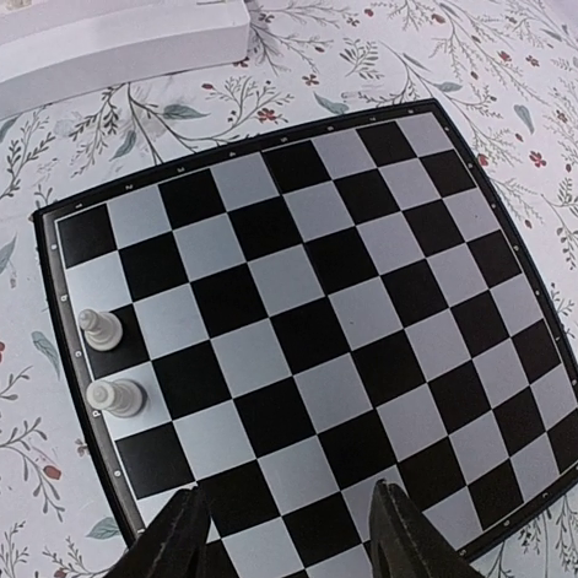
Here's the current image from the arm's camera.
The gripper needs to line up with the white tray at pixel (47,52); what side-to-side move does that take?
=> left: 19.5 cm
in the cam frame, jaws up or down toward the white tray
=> up
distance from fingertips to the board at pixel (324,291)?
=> 13.6 cm
